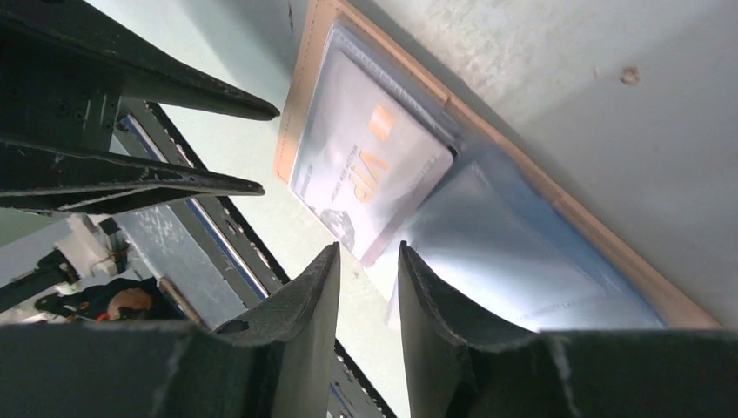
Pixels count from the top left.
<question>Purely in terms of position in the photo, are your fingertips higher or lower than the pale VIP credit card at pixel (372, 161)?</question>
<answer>The fingertips are lower in the photo.</answer>
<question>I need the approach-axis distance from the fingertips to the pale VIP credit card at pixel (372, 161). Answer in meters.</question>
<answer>That'd be 0.020 m.</answer>
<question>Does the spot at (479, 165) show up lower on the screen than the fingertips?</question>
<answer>No.</answer>
